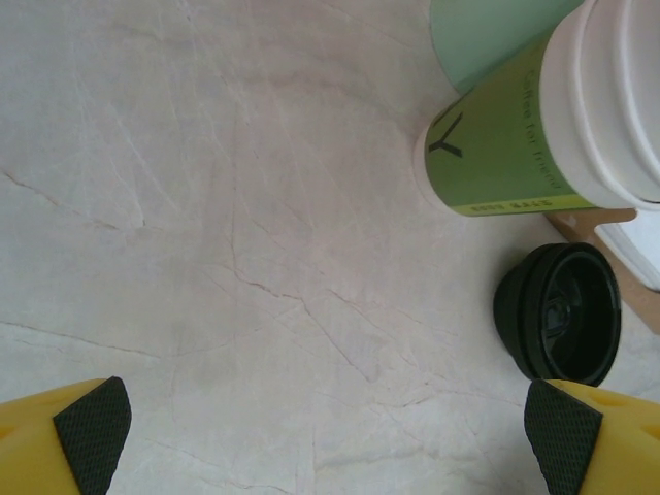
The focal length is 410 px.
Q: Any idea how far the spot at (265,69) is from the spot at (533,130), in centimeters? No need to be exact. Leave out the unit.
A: 13
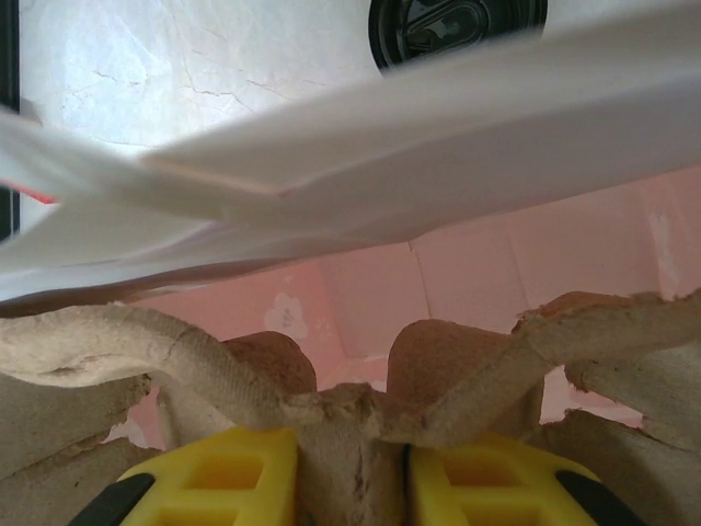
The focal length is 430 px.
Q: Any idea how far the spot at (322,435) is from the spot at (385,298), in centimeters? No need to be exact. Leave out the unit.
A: 24
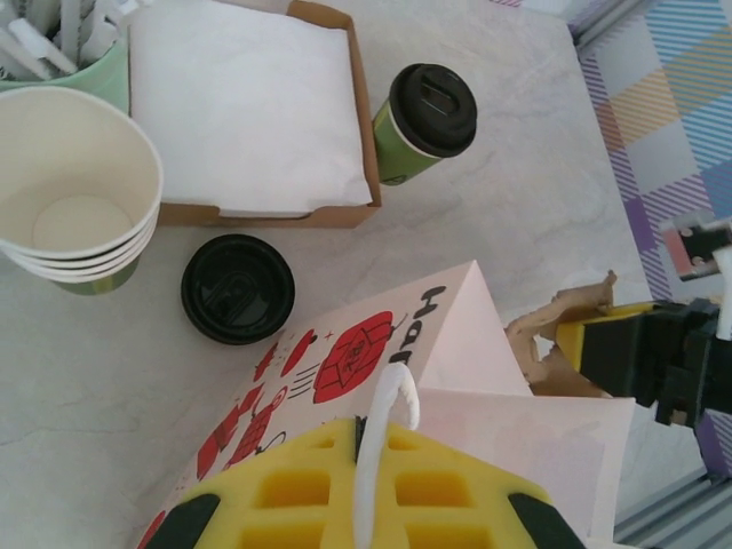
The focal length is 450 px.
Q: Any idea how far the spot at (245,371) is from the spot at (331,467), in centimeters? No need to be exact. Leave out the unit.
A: 33
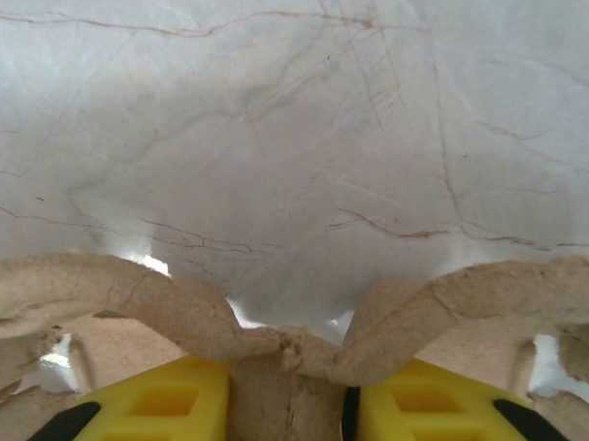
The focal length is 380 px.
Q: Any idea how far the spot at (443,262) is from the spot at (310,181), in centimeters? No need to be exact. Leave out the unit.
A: 4
